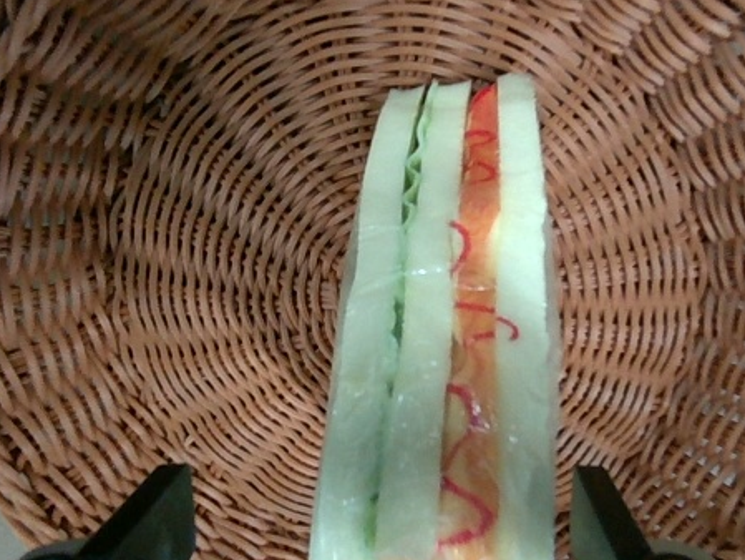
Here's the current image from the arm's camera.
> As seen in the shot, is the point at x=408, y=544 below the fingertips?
yes
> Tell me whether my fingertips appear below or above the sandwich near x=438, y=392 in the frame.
below
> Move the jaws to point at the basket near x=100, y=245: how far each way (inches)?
left: 4 in, up: 2 in
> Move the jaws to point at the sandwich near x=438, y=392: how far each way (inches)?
right: 1 in, up: 1 in
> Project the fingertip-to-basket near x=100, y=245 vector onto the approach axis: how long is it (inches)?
approx. 3 in
